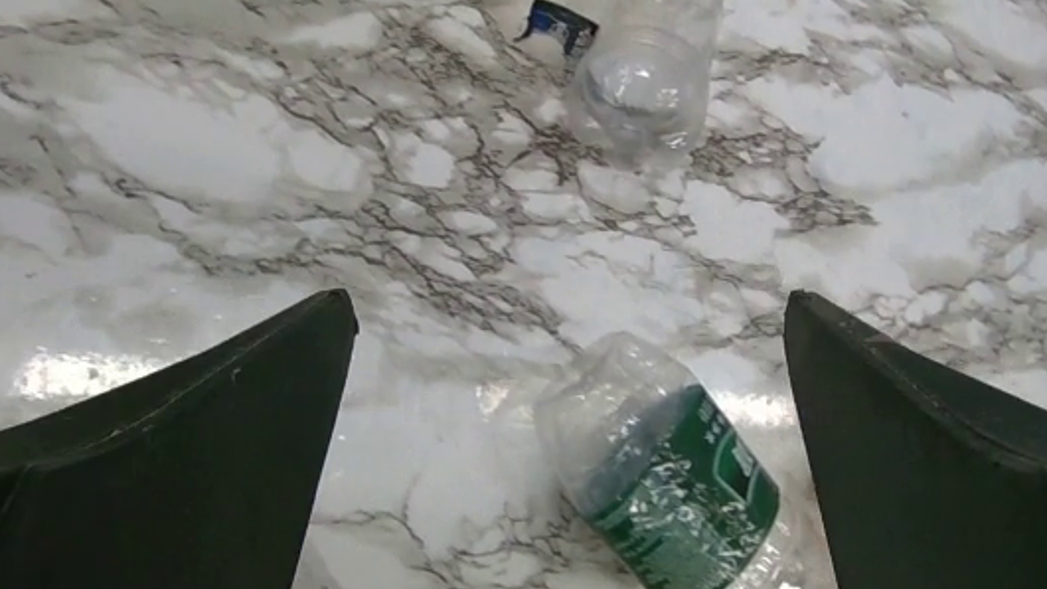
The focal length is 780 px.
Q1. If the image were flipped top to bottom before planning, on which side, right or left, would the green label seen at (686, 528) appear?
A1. right

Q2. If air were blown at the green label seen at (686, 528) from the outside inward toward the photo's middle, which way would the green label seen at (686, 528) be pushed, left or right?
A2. left

